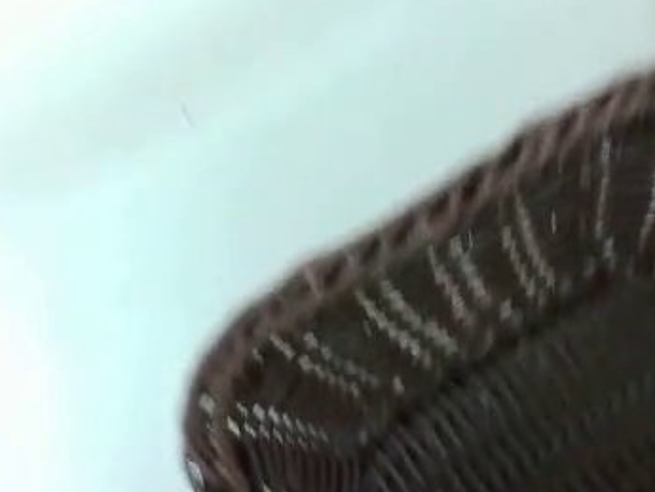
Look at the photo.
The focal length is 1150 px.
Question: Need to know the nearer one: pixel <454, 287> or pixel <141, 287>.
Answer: pixel <454, 287>

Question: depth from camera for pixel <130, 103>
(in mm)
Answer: about 425 mm

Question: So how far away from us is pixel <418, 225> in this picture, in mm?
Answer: about 325 mm

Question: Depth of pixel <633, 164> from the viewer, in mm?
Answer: about 330 mm

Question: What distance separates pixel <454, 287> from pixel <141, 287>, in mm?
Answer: about 122 mm

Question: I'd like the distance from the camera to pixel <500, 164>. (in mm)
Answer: about 326 mm

